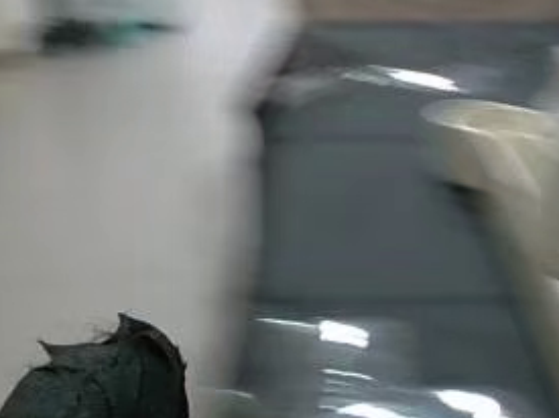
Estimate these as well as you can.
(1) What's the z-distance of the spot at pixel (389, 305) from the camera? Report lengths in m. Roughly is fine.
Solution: about 0.36m
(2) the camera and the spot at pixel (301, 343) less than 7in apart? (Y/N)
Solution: N
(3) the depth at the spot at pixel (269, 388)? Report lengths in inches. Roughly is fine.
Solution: about 12in
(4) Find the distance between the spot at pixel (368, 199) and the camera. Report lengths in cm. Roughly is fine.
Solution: about 46cm
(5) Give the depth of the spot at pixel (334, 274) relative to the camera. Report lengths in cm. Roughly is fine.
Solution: about 39cm
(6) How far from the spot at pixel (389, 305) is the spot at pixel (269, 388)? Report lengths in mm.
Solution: about 75mm
